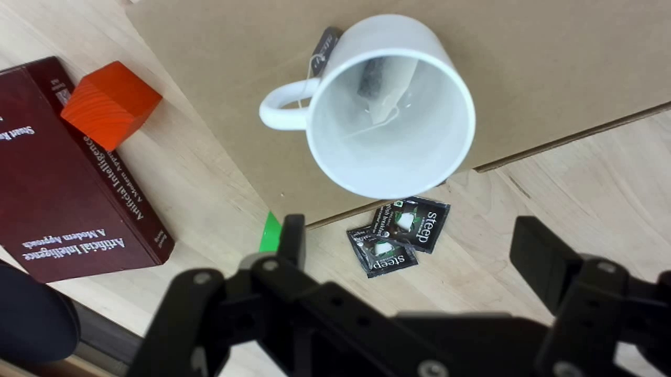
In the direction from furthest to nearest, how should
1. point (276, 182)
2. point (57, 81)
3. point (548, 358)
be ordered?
point (57, 81)
point (276, 182)
point (548, 358)

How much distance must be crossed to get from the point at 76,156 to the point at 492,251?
0.45 meters

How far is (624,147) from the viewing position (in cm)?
36.1

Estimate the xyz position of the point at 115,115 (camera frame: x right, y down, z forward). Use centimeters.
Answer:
(-19.6, -6.5, 33.8)

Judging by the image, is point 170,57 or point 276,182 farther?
point 276,182

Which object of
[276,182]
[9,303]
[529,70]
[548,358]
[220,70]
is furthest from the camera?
[9,303]

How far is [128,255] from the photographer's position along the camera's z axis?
454 millimetres

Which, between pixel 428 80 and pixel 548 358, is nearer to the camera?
pixel 548 358

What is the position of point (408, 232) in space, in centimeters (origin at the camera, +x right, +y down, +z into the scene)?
(7.8, 4.8, 42.8)

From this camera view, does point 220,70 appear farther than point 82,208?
No

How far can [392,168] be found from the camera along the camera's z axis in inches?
8.57

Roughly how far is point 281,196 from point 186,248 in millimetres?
234

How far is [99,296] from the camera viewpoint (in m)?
0.56

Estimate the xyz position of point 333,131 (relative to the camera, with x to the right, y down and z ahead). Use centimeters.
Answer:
(-0.3, -3.3, 21.6)

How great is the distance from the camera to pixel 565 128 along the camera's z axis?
10.58 inches

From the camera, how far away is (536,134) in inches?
10.78

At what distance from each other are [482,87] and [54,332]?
1.59 m

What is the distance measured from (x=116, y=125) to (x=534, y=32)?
1.109 ft

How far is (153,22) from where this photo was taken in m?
0.26

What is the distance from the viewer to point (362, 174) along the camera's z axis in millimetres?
216

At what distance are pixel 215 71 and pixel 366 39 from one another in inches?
5.18

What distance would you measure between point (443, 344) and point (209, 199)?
399 millimetres

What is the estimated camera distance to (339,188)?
0.32 m
